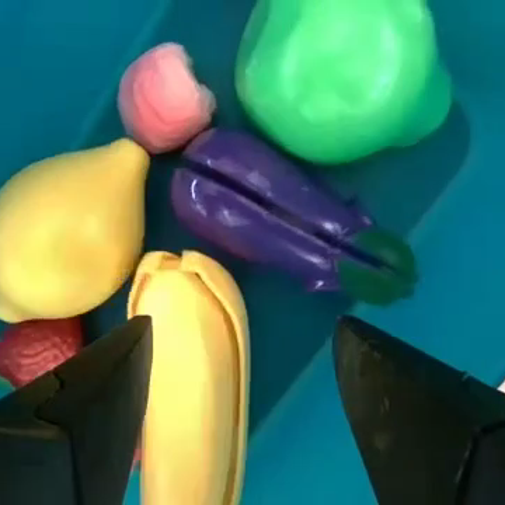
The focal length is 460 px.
### If the banana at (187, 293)'s image x-coordinate (increasing rightward) were mistakenly reported using the strawberry at (39, 342)'s, would the value be too large or too small?
Too small.

### To tow the strawberry at (39, 342) closer to the centre of the photo, which side of it should the rope be tied to, left or right?
Right.

